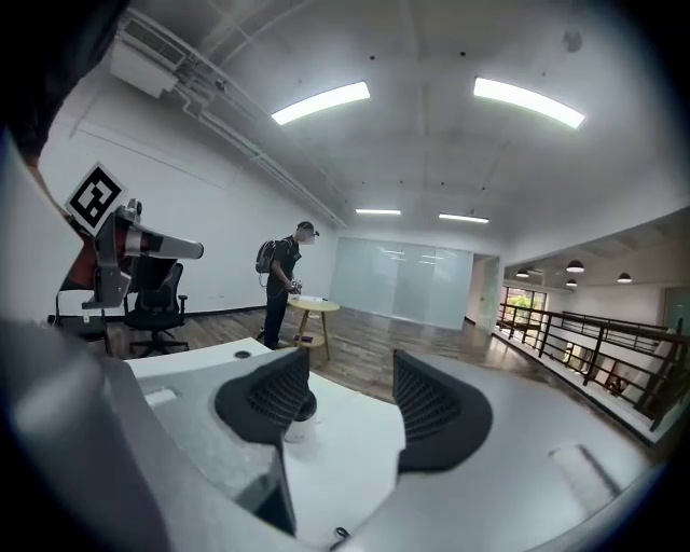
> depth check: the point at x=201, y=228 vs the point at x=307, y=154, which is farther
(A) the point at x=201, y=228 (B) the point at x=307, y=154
(B) the point at x=307, y=154
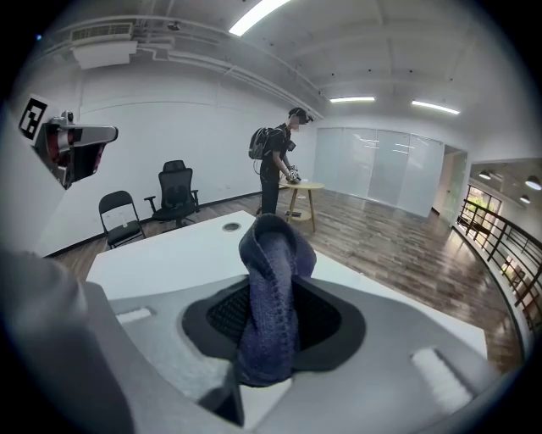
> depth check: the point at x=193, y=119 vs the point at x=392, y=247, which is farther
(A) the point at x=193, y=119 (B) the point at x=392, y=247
(A) the point at x=193, y=119
